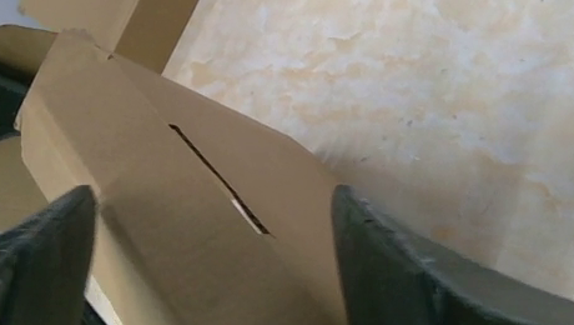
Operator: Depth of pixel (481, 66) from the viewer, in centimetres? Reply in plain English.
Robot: Looking through the camera, pixel (481, 66) is about 33.8 centimeters away.
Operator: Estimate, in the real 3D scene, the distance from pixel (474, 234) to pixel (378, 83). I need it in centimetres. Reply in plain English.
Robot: Measured point to point, pixel (474, 234) and pixel (378, 83) are 11.9 centimeters apart.
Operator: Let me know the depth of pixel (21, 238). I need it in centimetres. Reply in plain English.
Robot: From the lens, pixel (21, 238) is about 9.7 centimeters away.
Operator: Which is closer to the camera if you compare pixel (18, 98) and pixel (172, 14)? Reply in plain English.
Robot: Comparing how far pixel (18, 98) and pixel (172, 14) are from the camera, the nearer is pixel (18, 98).
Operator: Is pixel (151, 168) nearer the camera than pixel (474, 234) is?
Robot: yes
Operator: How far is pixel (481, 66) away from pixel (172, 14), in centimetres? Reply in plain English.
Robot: distance from pixel (481, 66) to pixel (172, 14) is roughly 29.2 centimeters
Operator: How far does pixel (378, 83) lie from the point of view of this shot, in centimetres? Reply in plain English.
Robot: The distance between the lens and pixel (378, 83) is 37.7 centimeters.
